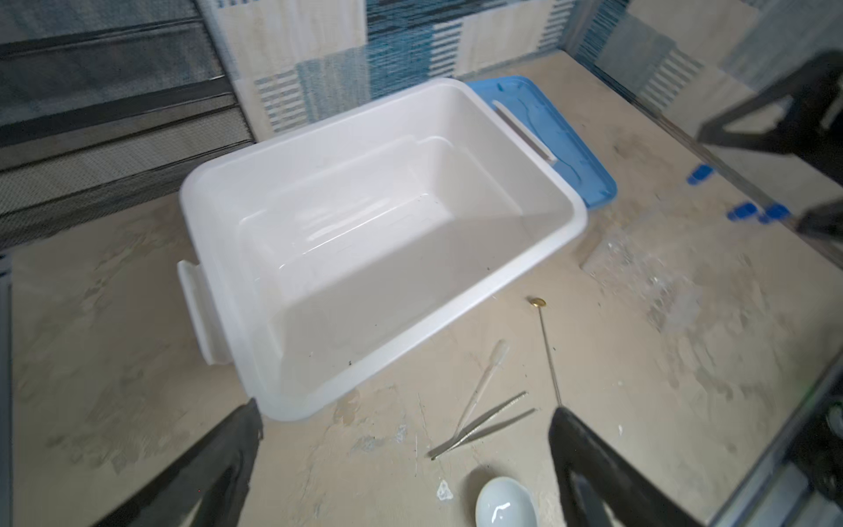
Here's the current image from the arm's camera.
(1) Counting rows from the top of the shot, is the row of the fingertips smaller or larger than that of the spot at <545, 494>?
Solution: smaller
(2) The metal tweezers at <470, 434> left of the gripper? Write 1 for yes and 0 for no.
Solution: 0
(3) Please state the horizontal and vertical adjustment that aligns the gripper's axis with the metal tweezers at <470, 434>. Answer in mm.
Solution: right 79 mm, then down 243 mm
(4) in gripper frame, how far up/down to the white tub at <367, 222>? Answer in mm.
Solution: down 77 mm
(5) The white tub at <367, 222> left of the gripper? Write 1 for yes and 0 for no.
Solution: 1
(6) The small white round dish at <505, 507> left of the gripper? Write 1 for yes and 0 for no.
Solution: 0
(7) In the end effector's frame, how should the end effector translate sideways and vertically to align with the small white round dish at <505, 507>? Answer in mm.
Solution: right 108 mm, then down 275 mm
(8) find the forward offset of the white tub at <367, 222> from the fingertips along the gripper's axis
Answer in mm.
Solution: 372 mm
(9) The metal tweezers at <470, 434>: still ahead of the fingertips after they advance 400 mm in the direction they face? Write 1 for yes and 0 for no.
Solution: 0
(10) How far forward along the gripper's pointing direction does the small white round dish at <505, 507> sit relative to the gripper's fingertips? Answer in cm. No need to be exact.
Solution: 10 cm
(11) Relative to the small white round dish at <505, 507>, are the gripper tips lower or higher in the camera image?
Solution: higher
